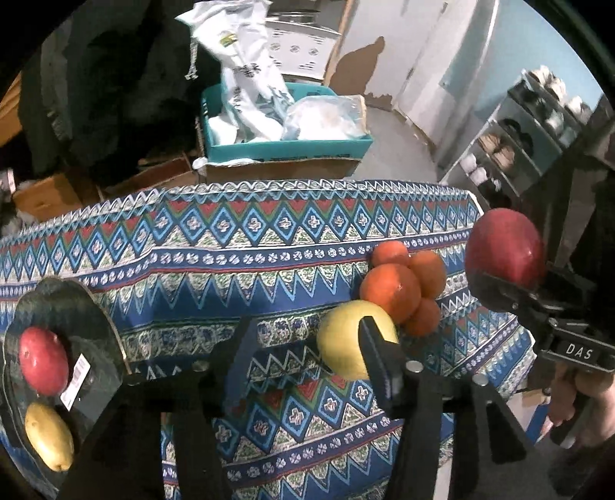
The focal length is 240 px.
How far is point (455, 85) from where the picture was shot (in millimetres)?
999

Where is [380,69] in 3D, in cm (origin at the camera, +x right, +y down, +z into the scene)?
(51.7, -132.5, 117.6)

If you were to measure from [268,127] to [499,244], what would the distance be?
17.55 inches

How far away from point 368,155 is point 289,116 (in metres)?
0.790

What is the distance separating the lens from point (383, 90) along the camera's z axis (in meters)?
1.350

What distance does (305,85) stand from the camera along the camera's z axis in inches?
20.57

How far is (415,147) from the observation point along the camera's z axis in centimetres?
131.2

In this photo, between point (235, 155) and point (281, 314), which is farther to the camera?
point (235, 155)

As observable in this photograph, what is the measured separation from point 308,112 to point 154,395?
51.0 cm

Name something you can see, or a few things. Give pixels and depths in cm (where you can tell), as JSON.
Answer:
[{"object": "oranges", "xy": [404, 284], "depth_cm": 22.1}, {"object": "dark plate", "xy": [88, 307]}, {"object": "patterned cloth", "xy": [238, 246], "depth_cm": 24.6}, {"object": "yellow-green fruit", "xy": [355, 339]}]

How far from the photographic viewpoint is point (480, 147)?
0.816 meters

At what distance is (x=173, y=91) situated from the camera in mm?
330

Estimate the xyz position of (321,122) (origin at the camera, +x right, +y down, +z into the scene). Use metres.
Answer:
(0.034, -0.294, 0.441)

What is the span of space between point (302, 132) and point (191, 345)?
0.430 metres

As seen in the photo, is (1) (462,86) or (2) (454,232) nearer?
(2) (454,232)

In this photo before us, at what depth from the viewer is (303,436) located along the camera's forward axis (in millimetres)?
173

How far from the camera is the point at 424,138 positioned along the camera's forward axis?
140.1cm

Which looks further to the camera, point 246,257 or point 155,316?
point 246,257
